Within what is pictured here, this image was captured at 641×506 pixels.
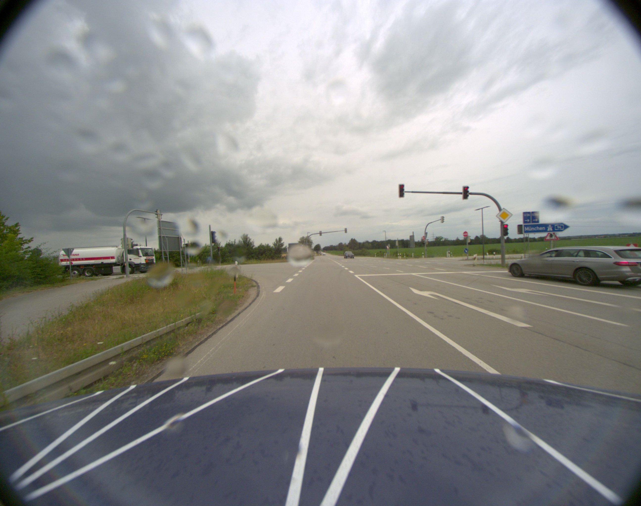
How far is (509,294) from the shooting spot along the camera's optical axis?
7813 mm

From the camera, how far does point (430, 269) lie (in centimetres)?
1782

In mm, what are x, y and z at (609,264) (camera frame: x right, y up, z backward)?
(9889, -319, -7727)

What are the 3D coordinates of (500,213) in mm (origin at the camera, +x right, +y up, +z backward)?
(13727, 3249, -17272)

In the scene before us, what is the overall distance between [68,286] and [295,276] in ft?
50.7

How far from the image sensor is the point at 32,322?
6.39m

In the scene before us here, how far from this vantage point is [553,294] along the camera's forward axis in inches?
298

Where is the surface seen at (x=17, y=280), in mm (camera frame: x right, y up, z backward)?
(-17100, -1399, -12663)

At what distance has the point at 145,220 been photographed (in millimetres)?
28429

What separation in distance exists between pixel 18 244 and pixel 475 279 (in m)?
27.0

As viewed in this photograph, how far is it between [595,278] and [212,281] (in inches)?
622

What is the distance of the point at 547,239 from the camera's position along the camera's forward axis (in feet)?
65.2

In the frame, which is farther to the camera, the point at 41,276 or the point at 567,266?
the point at 41,276

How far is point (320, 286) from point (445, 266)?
14763mm

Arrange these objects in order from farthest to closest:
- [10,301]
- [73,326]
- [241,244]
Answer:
[241,244] > [10,301] > [73,326]

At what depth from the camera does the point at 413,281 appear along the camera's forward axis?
11576 millimetres

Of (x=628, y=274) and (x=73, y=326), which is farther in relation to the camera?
(x=628, y=274)

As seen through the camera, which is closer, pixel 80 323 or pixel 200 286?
pixel 80 323

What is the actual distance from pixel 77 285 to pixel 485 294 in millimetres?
23985

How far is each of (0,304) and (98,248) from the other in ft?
56.9

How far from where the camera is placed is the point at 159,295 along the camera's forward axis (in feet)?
27.8

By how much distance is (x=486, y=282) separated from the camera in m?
10.5

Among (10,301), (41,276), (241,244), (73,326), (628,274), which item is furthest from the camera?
(241,244)
